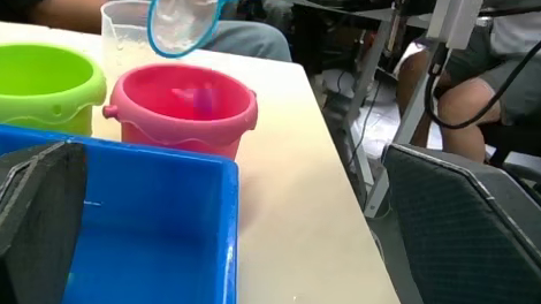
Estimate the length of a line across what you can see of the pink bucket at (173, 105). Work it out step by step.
True span ≈ 10.8 cm
Edge pixels: (112, 96), (255, 118)
Span in the image = √((255 − 112)² + (118 − 96)²) = 145 px
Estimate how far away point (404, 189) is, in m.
0.09
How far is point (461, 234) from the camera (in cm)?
7.3
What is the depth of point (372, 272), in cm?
34.8
